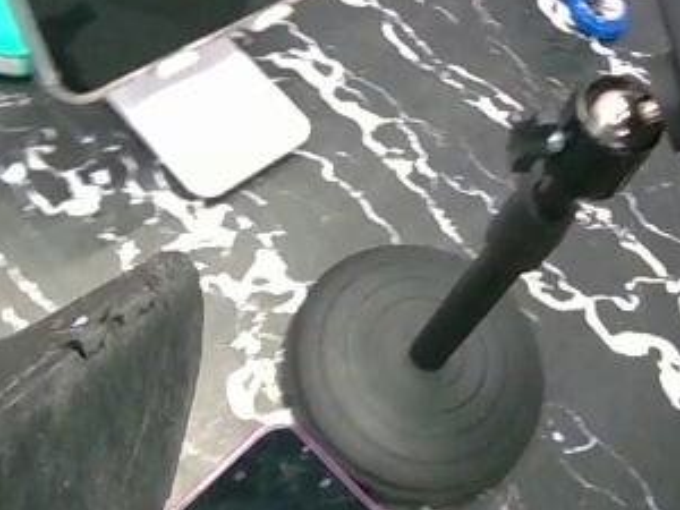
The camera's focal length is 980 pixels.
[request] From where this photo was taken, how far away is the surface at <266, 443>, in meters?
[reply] 0.39m.
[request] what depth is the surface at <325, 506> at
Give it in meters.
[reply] 0.38m.
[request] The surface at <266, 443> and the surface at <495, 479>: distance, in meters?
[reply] 0.09m.
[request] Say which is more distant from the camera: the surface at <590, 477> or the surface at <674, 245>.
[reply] The surface at <674, 245>.
